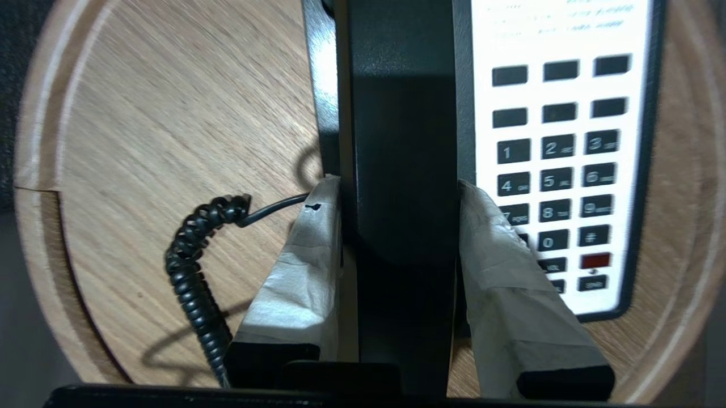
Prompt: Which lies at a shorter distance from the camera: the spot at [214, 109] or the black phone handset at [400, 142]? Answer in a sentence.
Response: Of the spot at [214, 109] and the black phone handset at [400, 142], the one in front from the camera's view is the black phone handset at [400, 142].

